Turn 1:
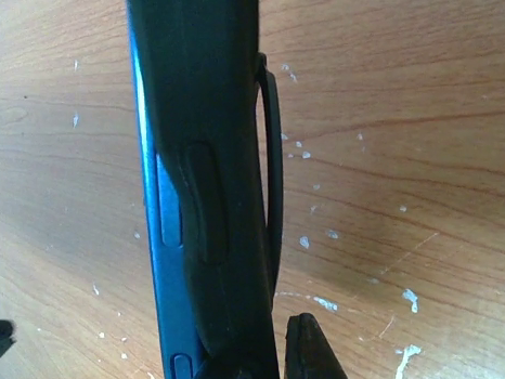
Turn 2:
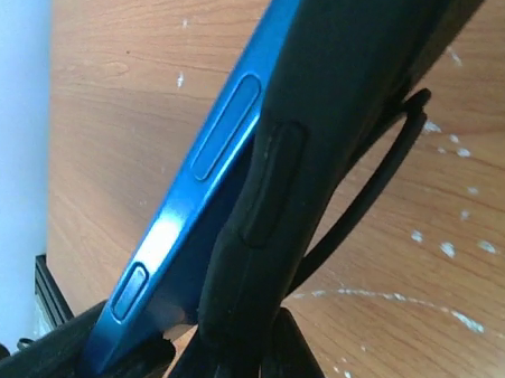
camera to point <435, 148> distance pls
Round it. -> 0.15 m
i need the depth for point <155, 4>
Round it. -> 0.33 m
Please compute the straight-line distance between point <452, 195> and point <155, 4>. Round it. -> 0.27 m
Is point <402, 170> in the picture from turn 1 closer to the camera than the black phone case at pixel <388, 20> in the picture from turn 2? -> No
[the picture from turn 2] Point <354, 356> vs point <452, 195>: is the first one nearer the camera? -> No
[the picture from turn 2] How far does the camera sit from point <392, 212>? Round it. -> 0.17 m
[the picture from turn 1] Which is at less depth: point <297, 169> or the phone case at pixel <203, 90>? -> The phone case at pixel <203, 90>
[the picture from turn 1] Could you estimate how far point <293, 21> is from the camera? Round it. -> 0.16 m
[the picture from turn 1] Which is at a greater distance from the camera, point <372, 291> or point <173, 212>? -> Point <372, 291>
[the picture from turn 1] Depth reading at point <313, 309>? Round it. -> 0.16 m
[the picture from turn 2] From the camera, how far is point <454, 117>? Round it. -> 0.15 m
